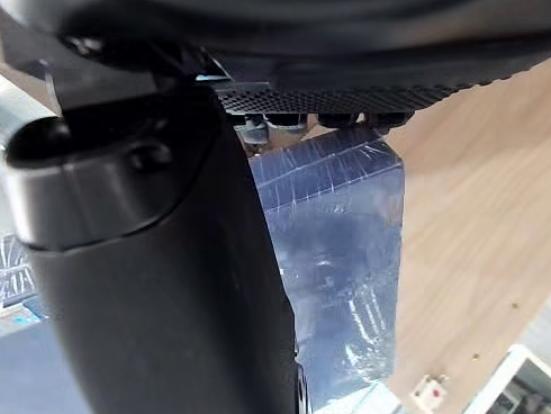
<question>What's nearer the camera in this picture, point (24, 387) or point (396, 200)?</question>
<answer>Point (396, 200)</answer>
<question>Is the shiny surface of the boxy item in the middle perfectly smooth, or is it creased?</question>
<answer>It is creased, with wrinkles and bright streaks across its shiny surface.</answer>
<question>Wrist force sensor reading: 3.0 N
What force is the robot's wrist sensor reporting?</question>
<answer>The wrist force sensor is reporting 3.0 N.</answer>
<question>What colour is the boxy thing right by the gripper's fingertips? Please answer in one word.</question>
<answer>Blue</answer>
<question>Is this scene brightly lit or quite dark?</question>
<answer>The scene is brightly lit, with glare showing on the shiny surfaces.</answer>
